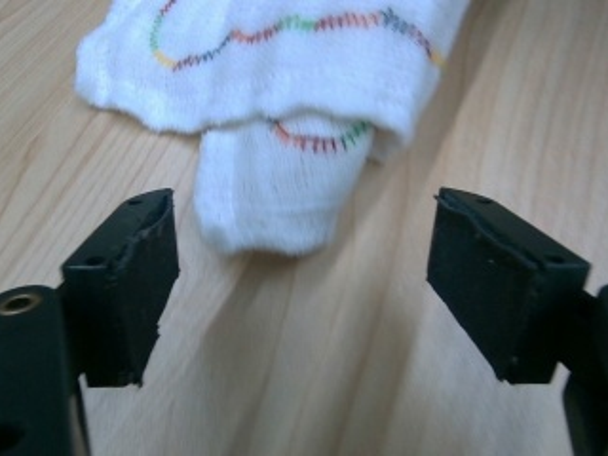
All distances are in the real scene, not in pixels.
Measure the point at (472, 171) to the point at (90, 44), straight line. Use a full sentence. The straight-line distance between the point at (472, 171) and the point at (90, 44) is 15.0cm.
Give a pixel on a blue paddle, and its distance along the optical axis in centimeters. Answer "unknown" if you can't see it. unknown
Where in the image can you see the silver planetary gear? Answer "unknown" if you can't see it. unknown
